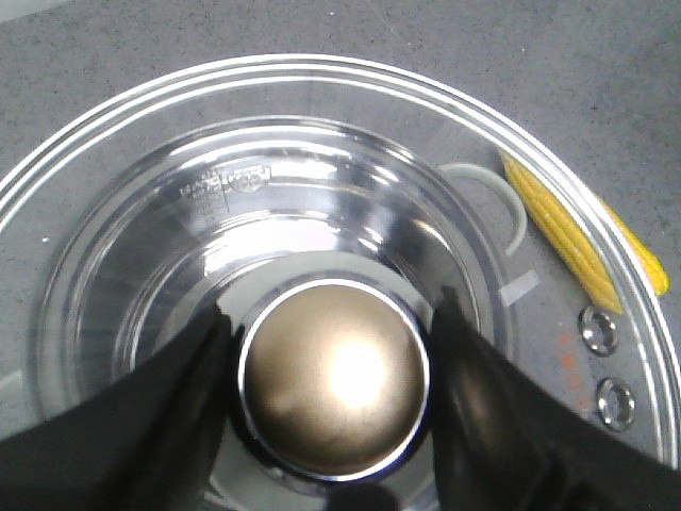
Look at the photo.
Check which of the spot at pixel (648, 212) and the spot at pixel (419, 473) is farther from the camera. -> the spot at pixel (648, 212)
which is nearer, the spot at pixel (73, 36) or the spot at pixel (496, 138) -> the spot at pixel (496, 138)
Ranking the spot at pixel (595, 127) and the spot at pixel (114, 470) by distance from the camera, which comes out farther? -> the spot at pixel (595, 127)
Say how far the spot at pixel (648, 212) is from the spot at pixel (73, 36). Measure in centimetres. Roughly is fine. -> 57 cm
Tell me the distance between the camera and the spot at pixel (649, 47). Measure in centimetres. Roughly is fine. -> 57 cm
